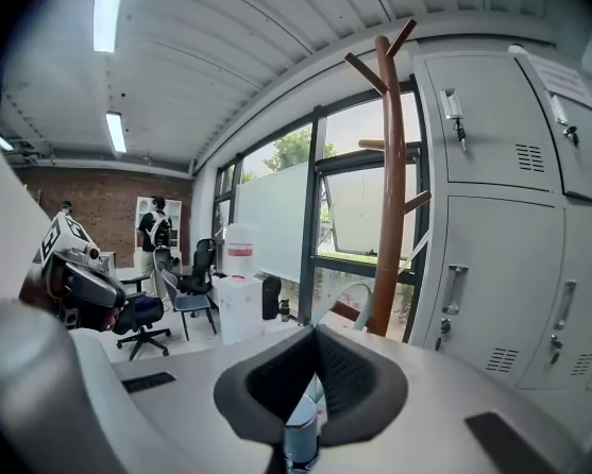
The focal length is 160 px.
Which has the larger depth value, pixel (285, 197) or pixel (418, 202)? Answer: pixel (285, 197)
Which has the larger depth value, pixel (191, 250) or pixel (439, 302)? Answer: pixel (191, 250)
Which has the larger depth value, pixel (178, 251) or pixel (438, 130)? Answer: pixel (178, 251)
